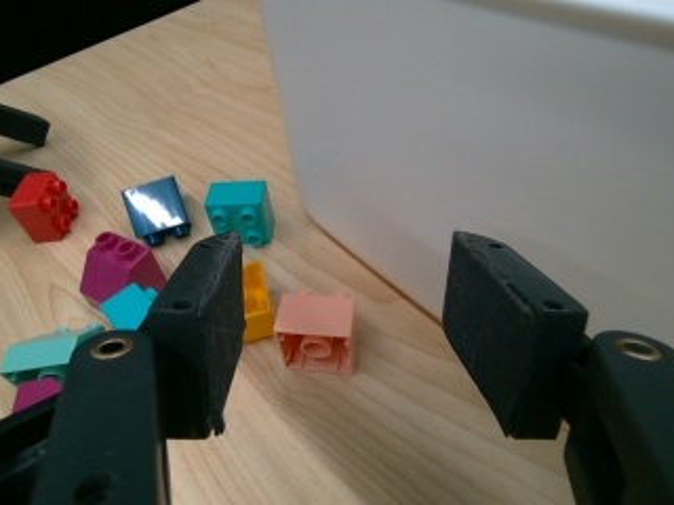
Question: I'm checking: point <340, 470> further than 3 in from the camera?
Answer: Yep.

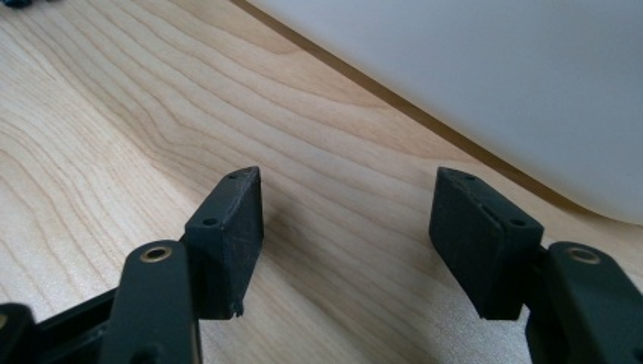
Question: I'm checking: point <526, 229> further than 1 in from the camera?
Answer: Yep.

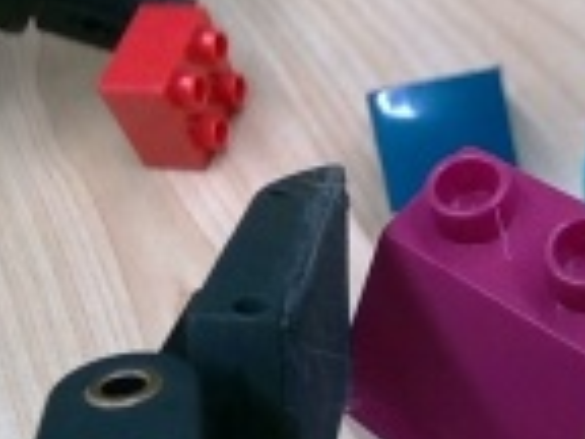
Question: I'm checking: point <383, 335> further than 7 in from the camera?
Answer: Nope.

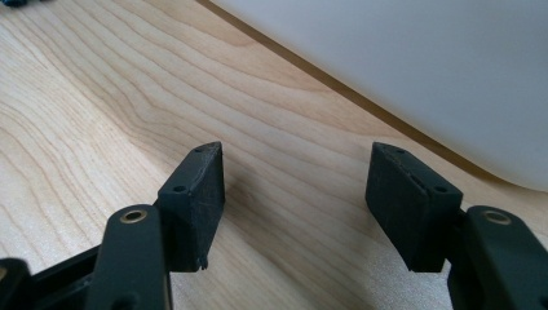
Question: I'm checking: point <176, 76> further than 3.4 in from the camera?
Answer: Yep.

